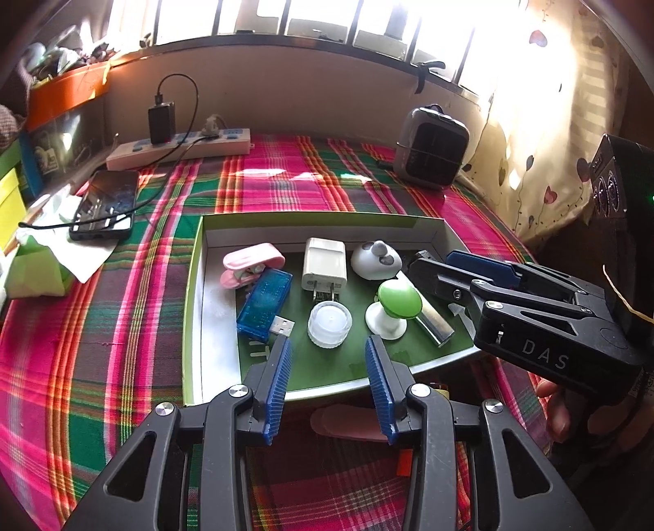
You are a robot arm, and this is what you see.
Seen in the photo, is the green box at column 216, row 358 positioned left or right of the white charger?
left

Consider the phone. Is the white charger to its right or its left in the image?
right

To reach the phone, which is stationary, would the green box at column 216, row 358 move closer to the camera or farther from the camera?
farther

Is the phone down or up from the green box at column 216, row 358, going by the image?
up

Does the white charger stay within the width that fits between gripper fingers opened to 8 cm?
yes

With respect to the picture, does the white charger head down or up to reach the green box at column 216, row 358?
down

